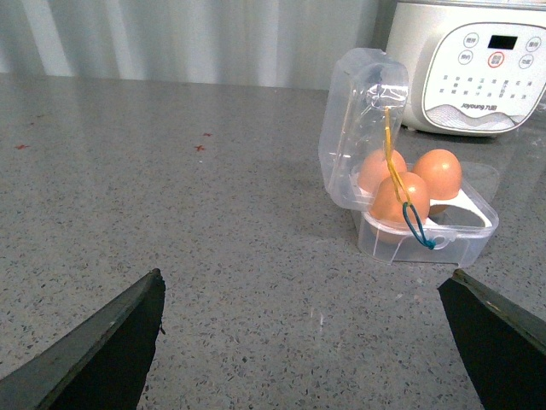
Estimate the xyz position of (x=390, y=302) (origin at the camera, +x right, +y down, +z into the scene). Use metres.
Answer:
(0.077, 0.060, 0.221)

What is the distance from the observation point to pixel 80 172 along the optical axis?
1.158 ft

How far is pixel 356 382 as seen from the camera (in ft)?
0.57

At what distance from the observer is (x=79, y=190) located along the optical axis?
32.3cm

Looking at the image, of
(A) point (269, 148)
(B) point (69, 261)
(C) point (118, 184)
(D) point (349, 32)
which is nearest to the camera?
(B) point (69, 261)

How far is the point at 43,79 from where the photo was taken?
68.6 cm

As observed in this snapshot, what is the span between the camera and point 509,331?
0.08m

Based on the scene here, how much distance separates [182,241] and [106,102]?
419mm

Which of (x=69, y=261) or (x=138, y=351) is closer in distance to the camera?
(x=138, y=351)

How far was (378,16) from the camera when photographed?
0.65 m

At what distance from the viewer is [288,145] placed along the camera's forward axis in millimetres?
441

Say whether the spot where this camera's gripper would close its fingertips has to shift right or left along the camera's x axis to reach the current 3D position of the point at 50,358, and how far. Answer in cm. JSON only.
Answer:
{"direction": "left", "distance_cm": 5.2}

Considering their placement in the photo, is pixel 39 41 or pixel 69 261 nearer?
pixel 69 261

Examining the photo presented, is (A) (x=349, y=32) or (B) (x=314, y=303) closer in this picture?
(B) (x=314, y=303)

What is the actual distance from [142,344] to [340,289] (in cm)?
16.5

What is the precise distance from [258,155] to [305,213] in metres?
0.13

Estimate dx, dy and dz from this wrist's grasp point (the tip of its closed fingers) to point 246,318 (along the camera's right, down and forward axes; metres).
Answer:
(-0.024, 0.044, 0.104)

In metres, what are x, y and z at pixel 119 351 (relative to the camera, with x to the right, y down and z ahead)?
(-0.034, 0.031, 0.075)

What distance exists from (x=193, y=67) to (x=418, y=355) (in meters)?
0.68

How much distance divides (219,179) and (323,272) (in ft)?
0.53

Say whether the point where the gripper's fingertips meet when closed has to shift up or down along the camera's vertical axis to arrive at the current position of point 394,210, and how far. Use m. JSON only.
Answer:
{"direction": "up", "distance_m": 0.021}

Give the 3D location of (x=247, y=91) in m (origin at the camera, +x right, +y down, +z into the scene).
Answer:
(-0.049, -0.234, 0.674)

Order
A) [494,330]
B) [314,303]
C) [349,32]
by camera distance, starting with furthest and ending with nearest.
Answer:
1. [349,32]
2. [314,303]
3. [494,330]

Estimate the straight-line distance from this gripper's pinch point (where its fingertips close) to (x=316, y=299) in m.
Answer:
0.13

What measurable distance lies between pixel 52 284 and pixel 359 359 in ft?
0.65

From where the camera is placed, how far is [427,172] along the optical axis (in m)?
0.28

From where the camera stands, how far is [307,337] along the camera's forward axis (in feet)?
0.64
